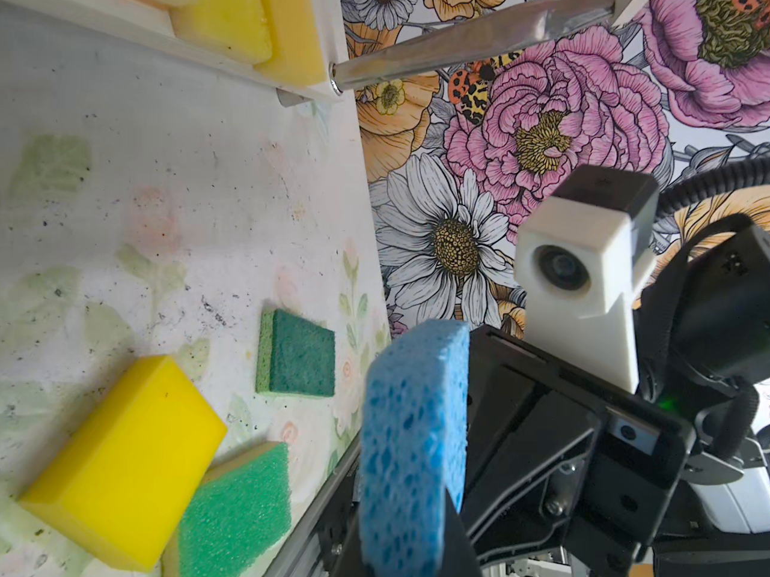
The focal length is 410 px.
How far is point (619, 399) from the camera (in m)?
0.164
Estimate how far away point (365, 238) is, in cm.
65.7
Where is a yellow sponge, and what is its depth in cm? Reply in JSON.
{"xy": [115, 489], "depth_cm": 20.2}
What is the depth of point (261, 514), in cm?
31.3
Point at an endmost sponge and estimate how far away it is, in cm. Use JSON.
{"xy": [296, 344], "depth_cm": 39.2}
